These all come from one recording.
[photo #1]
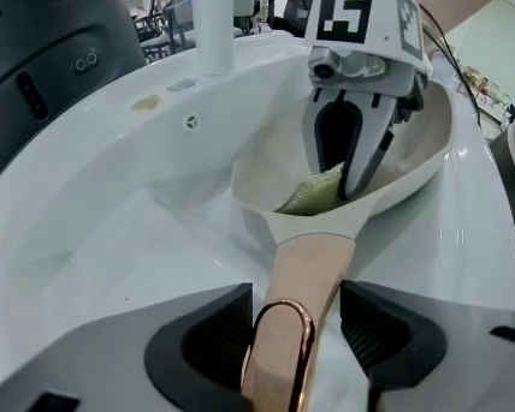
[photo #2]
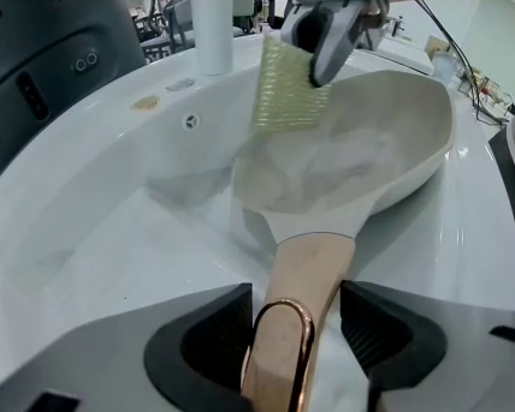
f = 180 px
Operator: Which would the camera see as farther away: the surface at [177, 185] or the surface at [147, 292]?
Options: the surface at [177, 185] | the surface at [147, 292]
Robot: the surface at [177, 185]
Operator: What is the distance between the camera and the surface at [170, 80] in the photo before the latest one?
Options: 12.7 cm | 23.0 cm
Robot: 23.0 cm
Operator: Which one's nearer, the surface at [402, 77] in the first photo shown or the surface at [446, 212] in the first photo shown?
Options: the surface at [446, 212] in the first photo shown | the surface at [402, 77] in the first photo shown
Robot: the surface at [402, 77] in the first photo shown
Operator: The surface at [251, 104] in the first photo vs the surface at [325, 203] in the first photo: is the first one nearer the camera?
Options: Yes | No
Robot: No
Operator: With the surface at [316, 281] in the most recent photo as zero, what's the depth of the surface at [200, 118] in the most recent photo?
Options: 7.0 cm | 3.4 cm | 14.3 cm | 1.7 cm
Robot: 14.3 cm
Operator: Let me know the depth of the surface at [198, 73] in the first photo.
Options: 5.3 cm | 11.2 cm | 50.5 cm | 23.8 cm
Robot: 23.8 cm
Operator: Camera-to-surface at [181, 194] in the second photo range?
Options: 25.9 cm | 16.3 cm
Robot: 25.9 cm
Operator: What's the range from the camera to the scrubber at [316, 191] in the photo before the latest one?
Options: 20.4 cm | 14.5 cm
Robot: 14.5 cm
